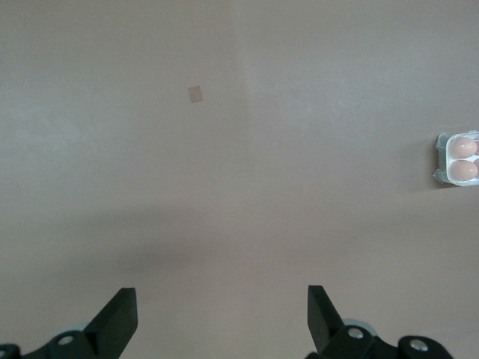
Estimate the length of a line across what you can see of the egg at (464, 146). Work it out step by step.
Actual size ≈ 3.9 cm
Edge pixels: (464, 137), (464, 157)
Apparent size = 157 − 137 = 20 px
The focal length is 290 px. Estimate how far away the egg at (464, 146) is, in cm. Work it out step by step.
Depth = focal length × actual size ÷ apparent size = 290 × 3.9 ÷ 20 = 56.5 cm
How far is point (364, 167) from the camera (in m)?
0.59
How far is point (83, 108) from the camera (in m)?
0.56
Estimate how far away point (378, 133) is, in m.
0.58
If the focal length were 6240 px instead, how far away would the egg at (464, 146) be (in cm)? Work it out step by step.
Depth = focal length × actual size ÷ apparent size = 6240 × 3.9 ÷ 20 = 1216.8 cm
